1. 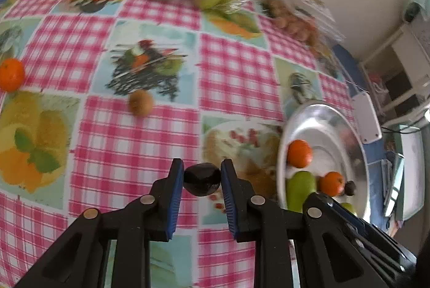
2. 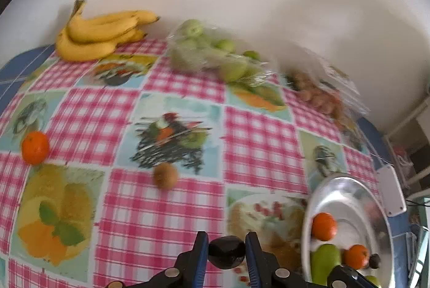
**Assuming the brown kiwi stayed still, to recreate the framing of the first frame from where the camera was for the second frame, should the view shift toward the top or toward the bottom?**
toward the bottom

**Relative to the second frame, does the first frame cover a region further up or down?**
down

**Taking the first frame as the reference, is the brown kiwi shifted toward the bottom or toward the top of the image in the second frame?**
toward the bottom

